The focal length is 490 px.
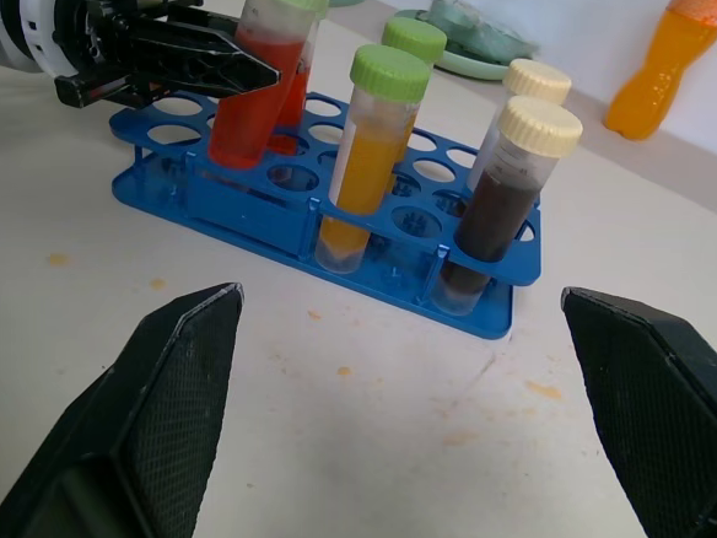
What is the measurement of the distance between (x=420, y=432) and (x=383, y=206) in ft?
0.377

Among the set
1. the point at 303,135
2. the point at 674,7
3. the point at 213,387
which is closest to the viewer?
the point at 213,387

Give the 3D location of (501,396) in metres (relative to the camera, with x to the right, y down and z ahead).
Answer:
(0.072, 0.064, 0.242)

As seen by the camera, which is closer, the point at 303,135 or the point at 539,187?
the point at 539,187

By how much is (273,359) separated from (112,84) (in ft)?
0.479

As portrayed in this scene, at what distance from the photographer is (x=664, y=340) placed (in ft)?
0.232

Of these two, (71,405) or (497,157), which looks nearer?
(71,405)

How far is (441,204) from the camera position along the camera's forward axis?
0.936 feet

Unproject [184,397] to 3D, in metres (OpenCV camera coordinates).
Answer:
(-0.025, 0.019, 0.071)

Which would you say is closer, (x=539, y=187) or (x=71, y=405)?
(x=71, y=405)

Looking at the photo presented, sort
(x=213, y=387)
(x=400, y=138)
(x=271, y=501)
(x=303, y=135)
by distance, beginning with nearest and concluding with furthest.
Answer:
1. (x=213, y=387)
2. (x=271, y=501)
3. (x=400, y=138)
4. (x=303, y=135)

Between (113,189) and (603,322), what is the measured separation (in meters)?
0.275

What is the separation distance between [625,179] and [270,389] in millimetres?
435

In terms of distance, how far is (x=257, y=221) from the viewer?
0.853 ft

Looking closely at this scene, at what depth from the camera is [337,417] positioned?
0.697 ft

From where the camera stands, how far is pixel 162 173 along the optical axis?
29.8 centimetres

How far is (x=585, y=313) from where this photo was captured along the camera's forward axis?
0.093m

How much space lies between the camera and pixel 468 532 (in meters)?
0.187

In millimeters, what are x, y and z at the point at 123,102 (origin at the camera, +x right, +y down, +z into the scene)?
(-122, -86, 251)

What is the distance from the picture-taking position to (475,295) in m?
0.261

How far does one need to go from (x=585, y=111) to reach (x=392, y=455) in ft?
1.875

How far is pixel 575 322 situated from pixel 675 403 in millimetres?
32

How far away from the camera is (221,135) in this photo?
244 mm
